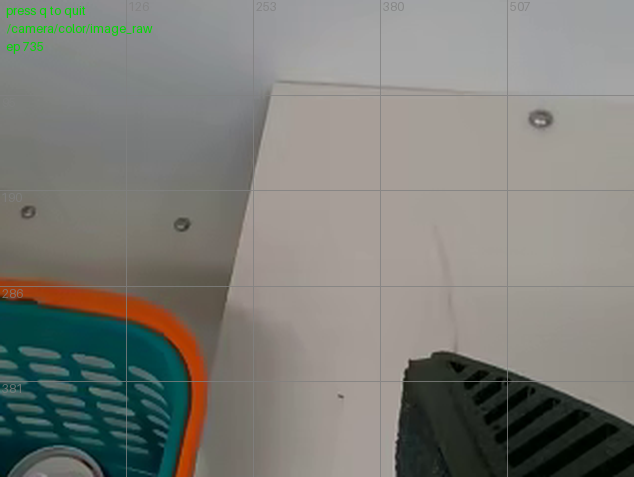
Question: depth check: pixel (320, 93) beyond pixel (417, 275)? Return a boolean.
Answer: true

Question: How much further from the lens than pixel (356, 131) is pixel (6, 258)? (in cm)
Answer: about 13.4 cm

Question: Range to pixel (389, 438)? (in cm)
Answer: about 38.8 cm

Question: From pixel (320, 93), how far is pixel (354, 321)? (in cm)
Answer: about 16.7 cm

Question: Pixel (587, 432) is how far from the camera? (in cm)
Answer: about 9.4 cm

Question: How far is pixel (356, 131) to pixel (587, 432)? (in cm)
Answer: about 41.6 cm

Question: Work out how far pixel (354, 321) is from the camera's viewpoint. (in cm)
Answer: about 42.6 cm

